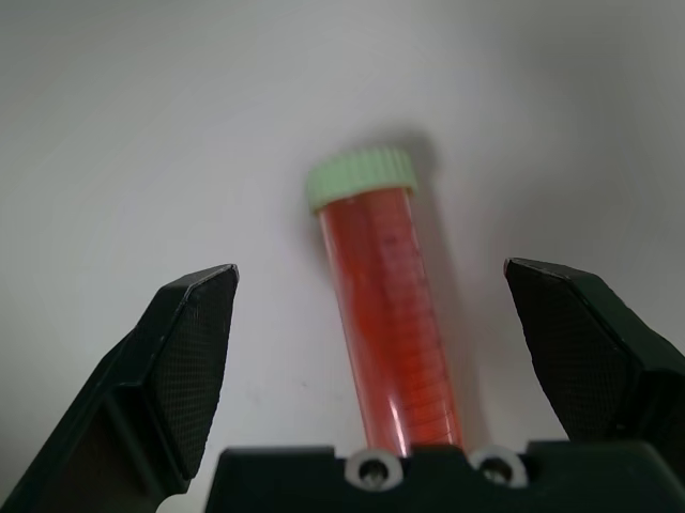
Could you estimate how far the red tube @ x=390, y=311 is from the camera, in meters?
Its depth is about 0.116 meters.
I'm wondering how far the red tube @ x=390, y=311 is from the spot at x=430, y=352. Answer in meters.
Somewhere around 0.016 meters.
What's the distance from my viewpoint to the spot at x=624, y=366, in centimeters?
Depth: 6.2 centimeters.
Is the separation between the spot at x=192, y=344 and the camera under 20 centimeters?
Yes.
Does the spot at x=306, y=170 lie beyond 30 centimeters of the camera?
No.
